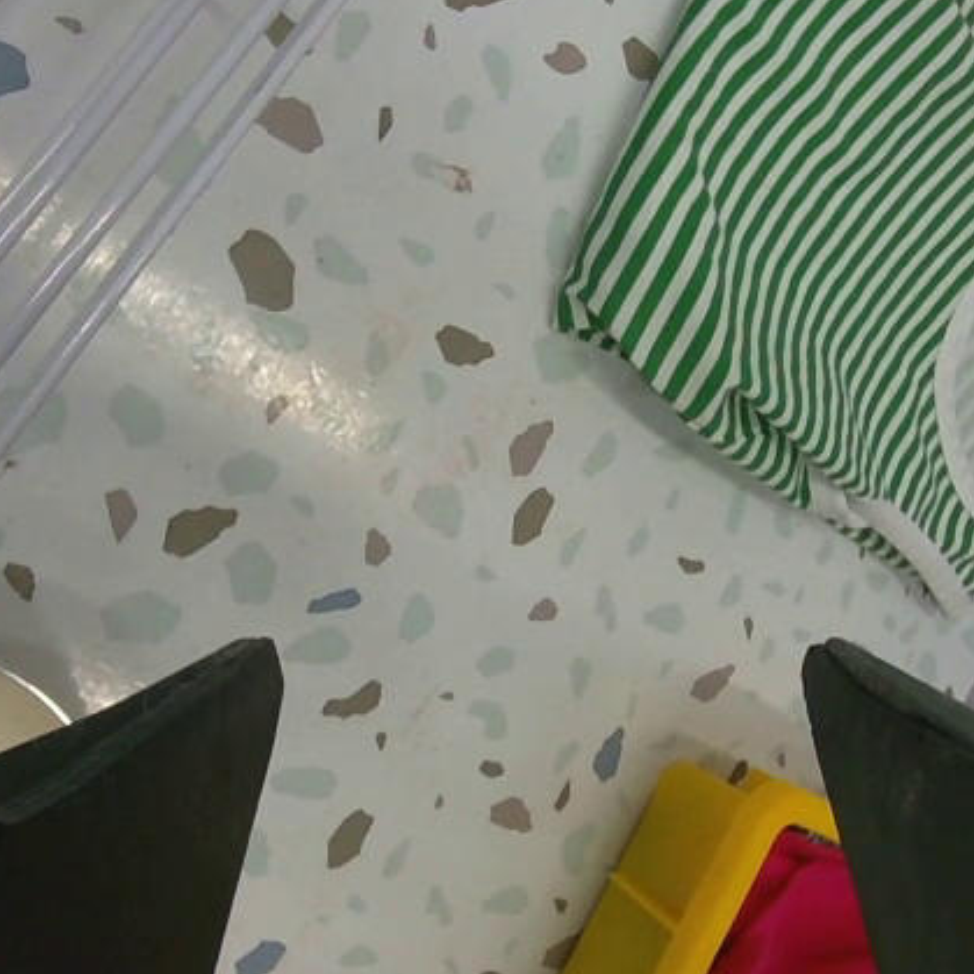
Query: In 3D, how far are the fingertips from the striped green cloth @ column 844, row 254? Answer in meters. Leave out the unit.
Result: 0.251
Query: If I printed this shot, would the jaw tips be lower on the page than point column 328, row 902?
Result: no
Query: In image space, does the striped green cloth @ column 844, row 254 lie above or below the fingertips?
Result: above
